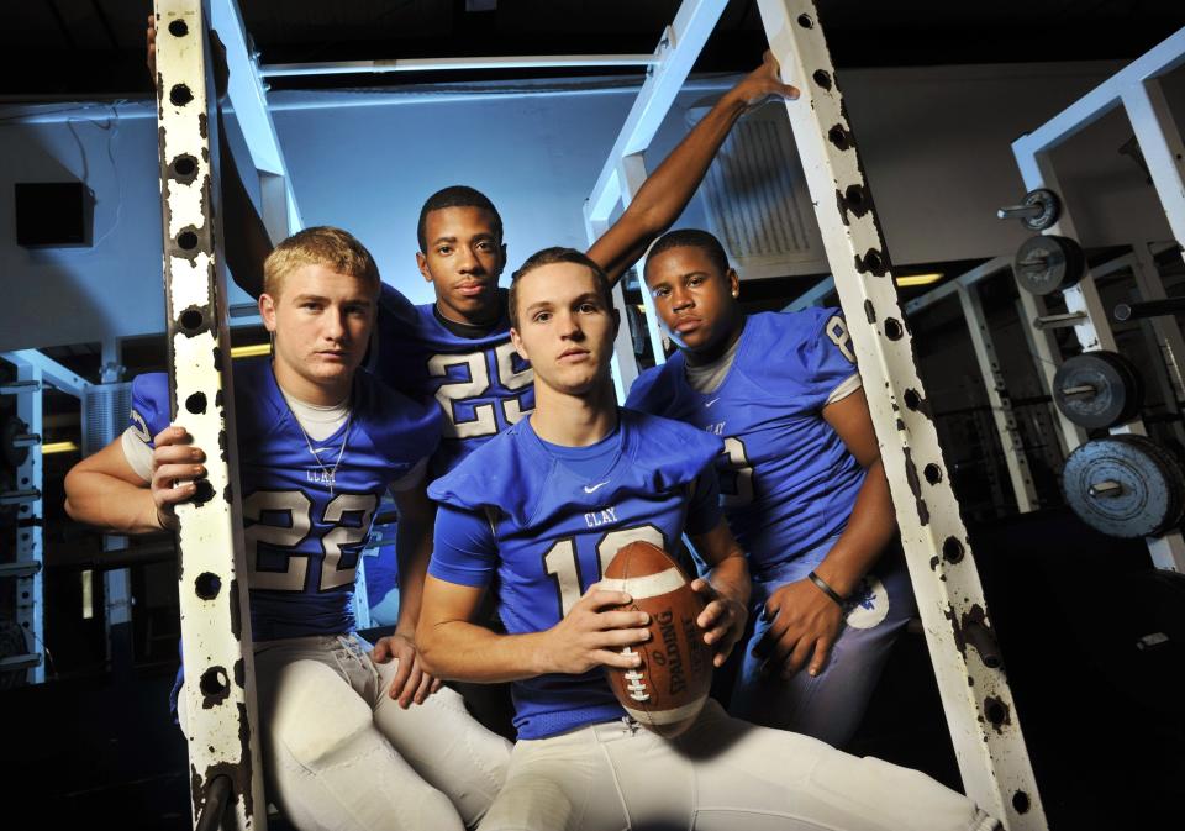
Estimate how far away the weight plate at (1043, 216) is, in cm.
325.4
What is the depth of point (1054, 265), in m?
3.148
